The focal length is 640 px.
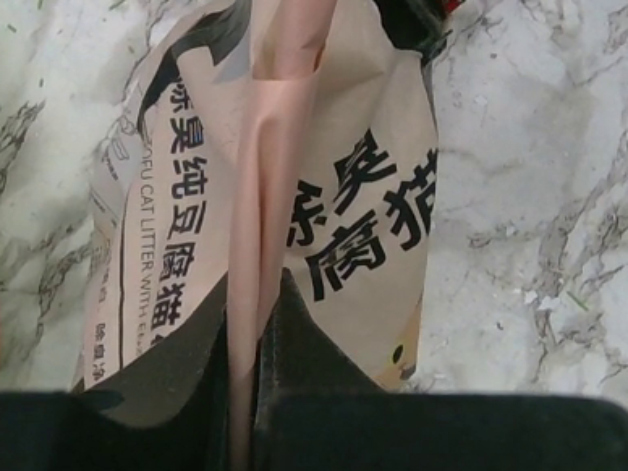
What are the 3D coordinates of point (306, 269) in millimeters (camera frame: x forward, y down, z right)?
(175, 9, -2)

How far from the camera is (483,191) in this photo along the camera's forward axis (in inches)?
14.46

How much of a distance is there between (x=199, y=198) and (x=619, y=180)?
0.29 meters

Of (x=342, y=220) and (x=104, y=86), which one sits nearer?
(x=342, y=220)

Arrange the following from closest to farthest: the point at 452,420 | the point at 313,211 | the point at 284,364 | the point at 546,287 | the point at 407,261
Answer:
the point at 452,420, the point at 284,364, the point at 313,211, the point at 407,261, the point at 546,287

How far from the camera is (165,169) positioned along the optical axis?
0.609 ft

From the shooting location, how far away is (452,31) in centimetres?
38.6

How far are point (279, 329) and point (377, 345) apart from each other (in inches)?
4.08

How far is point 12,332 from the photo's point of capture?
0.33 meters

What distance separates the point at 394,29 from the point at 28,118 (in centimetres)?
24.8

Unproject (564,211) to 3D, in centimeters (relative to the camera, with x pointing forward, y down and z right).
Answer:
(36.9, -1.4, 14.3)

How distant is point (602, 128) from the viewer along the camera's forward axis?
381mm

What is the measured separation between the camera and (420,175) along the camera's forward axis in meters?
0.18

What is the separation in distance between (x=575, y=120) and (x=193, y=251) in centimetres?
29.2

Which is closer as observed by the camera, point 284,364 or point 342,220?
point 284,364

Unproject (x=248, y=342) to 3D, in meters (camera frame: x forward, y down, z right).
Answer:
(0.098, 0.016, -0.010)

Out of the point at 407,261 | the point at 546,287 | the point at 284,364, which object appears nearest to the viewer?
the point at 284,364

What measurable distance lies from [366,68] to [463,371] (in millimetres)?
236

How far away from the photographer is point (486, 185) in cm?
36.8

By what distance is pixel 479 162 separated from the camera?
1.217 feet

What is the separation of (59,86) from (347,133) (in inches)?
10.31

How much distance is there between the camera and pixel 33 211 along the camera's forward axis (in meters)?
0.34
